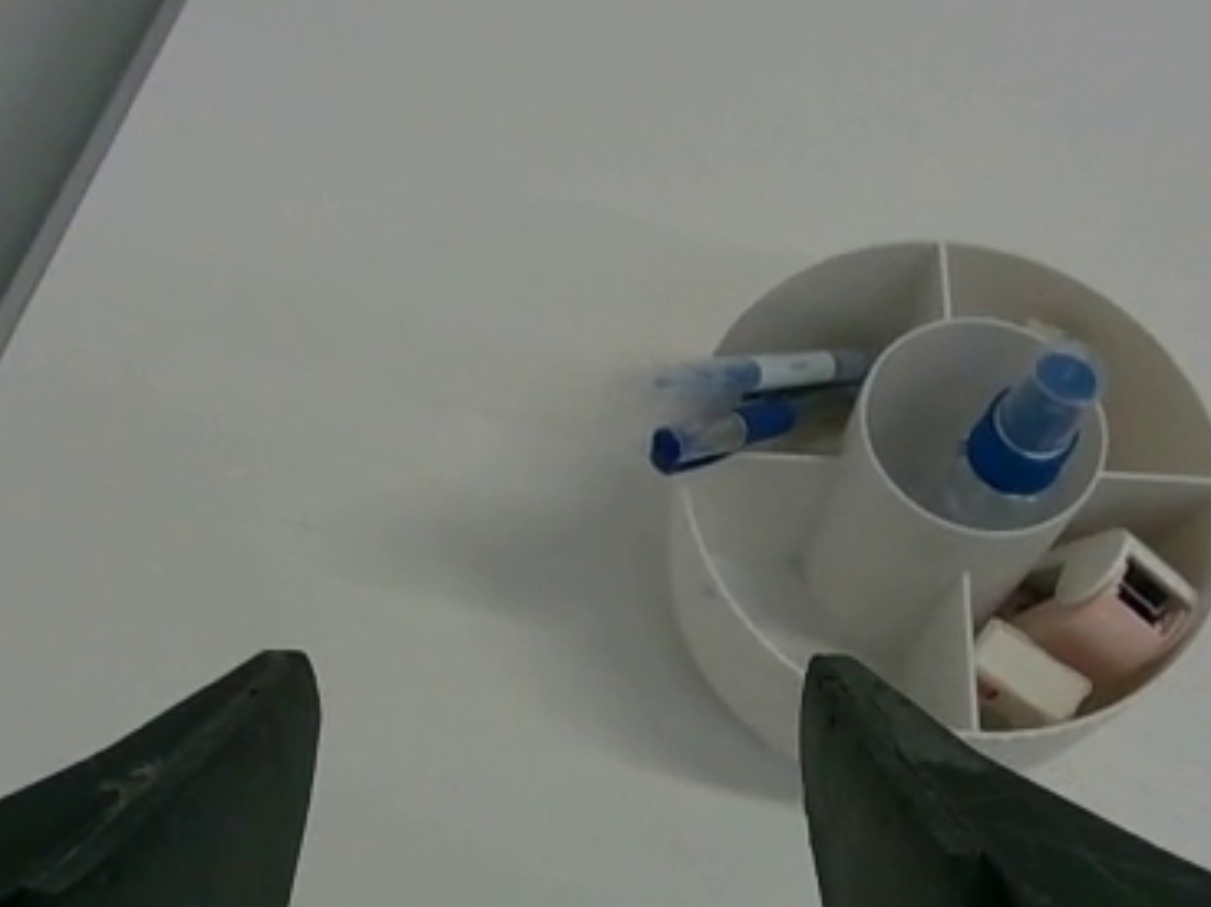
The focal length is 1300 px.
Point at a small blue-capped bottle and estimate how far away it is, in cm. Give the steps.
Location: (1024, 437)
Edges: (982, 416), (1068, 459)
Size in pixels = √((1068 − 982)² + (459 − 416)²) = 96 px
Real size ≈ 2.2 cm
Depth = focal length × real size ÷ size in pixels = 1300 × 2.2 ÷ 96 = 29.8 cm
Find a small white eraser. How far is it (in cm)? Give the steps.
Location: (1024, 684)
Edges: (974, 657), (1063, 720)
Size in pixels = √((1063 − 974)² + (720 − 657)²) = 109 px
Real size ≈ 2.7 cm
Depth = focal length × real size ÷ size in pixels = 1300 × 2.7 ÷ 109 = 32.2 cm
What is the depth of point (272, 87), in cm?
51.5
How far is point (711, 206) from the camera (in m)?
0.493
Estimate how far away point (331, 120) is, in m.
0.509
